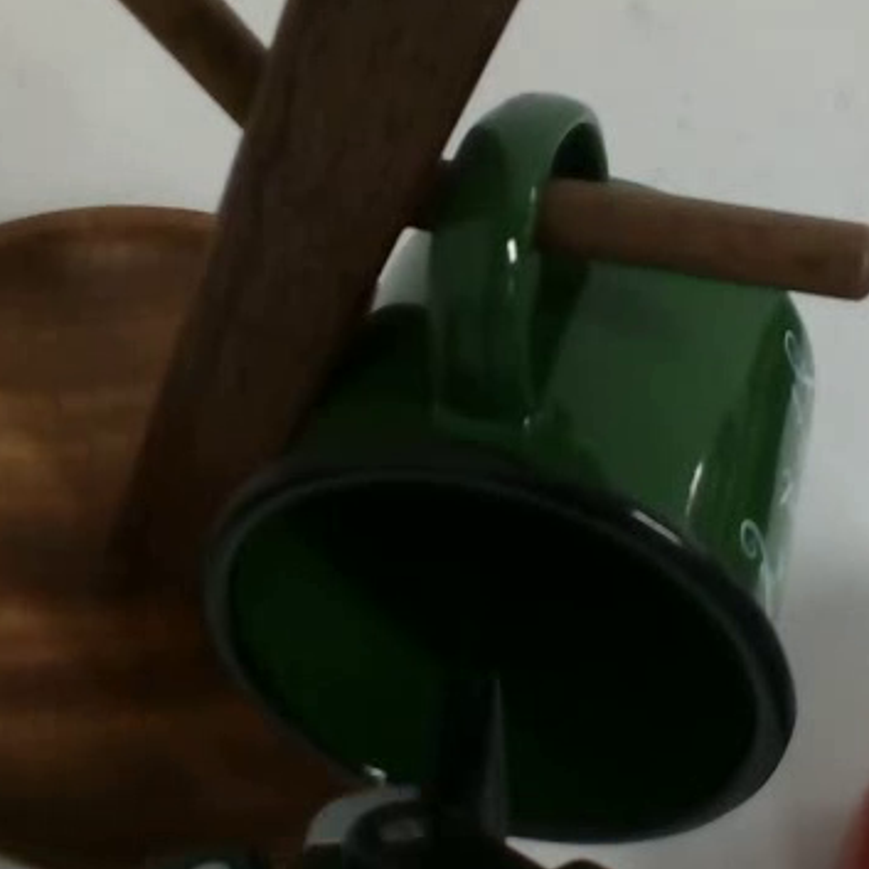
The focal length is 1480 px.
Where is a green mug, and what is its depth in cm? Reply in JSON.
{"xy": [532, 491], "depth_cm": 19.3}
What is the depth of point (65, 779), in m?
0.274
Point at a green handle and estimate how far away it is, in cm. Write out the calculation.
Pixel: (493, 281)
Endpoints: (463, 420), (548, 93)
Span in pixels = √((548 - 463)² + (420 - 93)²) = 338 px
Physical span ≈ 4.7 cm
Depth = focal length × physical span / span in pixels = 1480 × 4.7 / 338 = 20.6 cm
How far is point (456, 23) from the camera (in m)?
0.171
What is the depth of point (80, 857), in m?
0.271
